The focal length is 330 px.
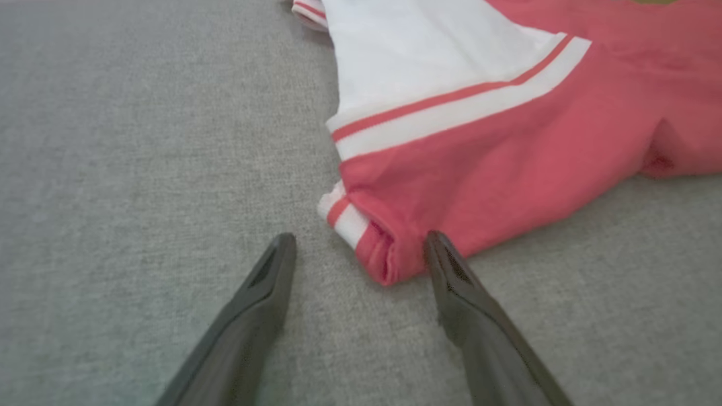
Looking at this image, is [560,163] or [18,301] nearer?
[18,301]

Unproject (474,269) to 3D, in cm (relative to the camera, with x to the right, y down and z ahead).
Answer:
(3.6, 2.1, 10.2)

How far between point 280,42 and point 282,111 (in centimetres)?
6.1

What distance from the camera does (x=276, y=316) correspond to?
79mm

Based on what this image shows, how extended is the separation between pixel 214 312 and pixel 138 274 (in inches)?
0.99

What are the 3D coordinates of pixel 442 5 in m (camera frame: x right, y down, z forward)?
(0.036, -0.088, 0.148)

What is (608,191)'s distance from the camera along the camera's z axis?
126 millimetres

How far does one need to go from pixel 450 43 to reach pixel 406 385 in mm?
122

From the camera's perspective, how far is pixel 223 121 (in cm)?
12.9

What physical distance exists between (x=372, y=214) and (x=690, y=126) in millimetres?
141

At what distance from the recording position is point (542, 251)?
107 mm

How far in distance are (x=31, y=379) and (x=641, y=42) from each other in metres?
0.316

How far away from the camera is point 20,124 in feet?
0.395

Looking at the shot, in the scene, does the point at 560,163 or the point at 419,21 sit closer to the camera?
the point at 560,163

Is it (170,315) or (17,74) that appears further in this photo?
(17,74)

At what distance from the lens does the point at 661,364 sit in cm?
8.9

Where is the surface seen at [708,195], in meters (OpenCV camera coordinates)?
(0.147, -0.003, 0.132)

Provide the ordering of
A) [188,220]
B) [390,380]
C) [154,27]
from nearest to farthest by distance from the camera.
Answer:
[390,380] < [188,220] < [154,27]

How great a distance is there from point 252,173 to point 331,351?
0.065m

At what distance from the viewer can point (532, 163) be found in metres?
0.113

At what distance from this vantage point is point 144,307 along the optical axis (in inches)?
3.28

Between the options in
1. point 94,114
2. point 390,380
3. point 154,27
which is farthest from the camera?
point 154,27

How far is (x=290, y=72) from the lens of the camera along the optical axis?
154 mm
